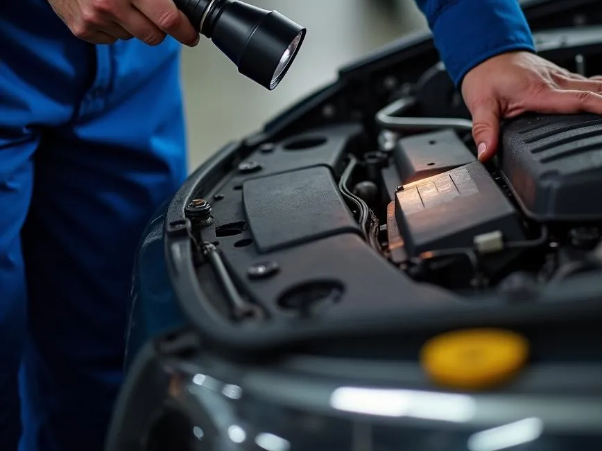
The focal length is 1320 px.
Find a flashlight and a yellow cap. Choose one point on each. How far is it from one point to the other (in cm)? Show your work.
Flashlight: at (234, 25), depth ≈ 116.4 cm
Yellow cap: at (474, 358), depth ≈ 89.4 cm
Offset across the image ≈ 30.4 cm
Depth offset = 116.4 - 89.4 = 27.0 cm
Straight-line distance = √(offset across the image² + depth offset²) = √(30.4² + 27.0²) = 40.7 cm
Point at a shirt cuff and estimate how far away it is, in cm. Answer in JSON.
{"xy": [480, 30], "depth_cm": 132.8}
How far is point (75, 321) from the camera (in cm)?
149.6
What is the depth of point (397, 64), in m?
1.557
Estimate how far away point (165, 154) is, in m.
1.496
